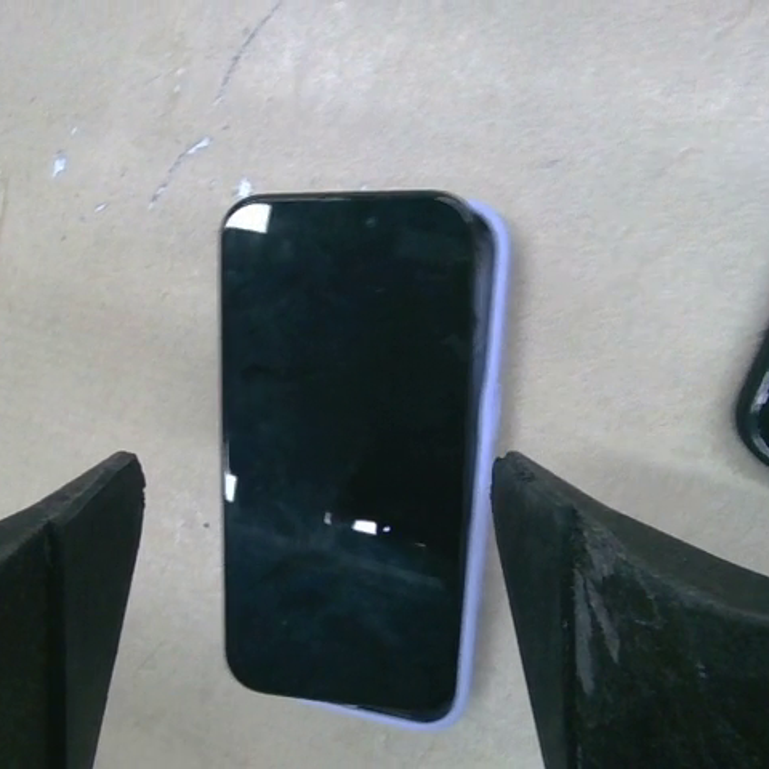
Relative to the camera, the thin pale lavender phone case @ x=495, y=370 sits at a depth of nineteen centimetres.
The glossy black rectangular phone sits five centimetres from the gripper's fingertips.
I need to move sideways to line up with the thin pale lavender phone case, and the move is five centimetres to the right.
